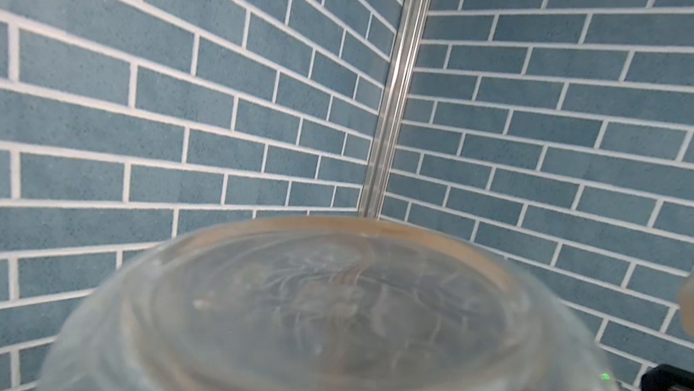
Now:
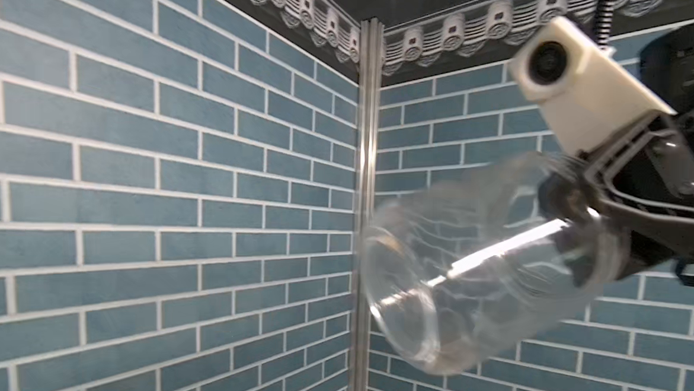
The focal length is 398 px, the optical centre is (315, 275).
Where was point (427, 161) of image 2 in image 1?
[479, 63]
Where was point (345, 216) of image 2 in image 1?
[368, 115]
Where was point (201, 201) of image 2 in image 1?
[198, 37]
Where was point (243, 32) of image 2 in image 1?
out of view
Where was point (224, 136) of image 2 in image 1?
out of view
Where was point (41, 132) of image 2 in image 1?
out of view
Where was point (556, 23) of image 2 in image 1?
moved
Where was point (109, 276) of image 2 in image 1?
[59, 106]
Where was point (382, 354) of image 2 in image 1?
hidden
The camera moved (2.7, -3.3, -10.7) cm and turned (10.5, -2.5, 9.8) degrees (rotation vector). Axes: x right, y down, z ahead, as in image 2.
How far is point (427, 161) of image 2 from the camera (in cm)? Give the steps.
Match in image 1: (479, 63)
Lens distortion: small, but non-square pixels can throw off triangulation
Depth by eye ≈ 81.7 cm
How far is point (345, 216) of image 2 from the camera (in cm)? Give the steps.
Match in image 1: (368, 115)
Lens distortion: small, but non-square pixels can throw off triangulation
Depth by eye ≈ 86.8 cm
